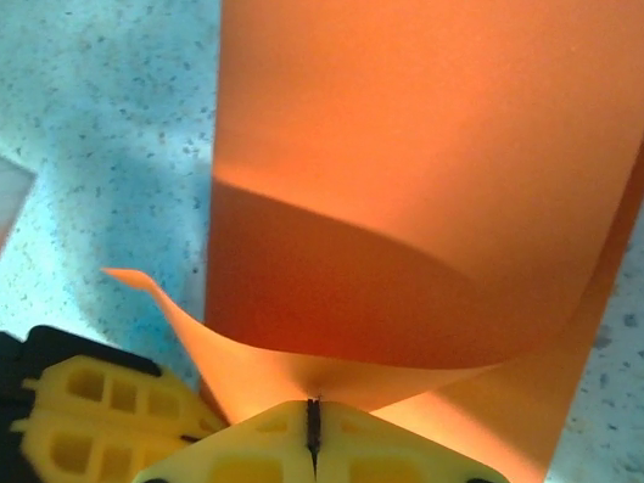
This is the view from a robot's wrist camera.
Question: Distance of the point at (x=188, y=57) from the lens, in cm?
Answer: about 13.5 cm

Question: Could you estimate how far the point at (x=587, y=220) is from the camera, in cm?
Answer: about 8.0 cm

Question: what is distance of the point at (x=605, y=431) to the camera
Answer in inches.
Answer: about 3.3 in

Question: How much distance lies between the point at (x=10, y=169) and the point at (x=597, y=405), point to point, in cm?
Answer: about 11.4 cm

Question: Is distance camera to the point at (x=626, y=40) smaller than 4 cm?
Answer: no

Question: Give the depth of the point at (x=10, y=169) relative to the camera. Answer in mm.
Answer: about 85 mm

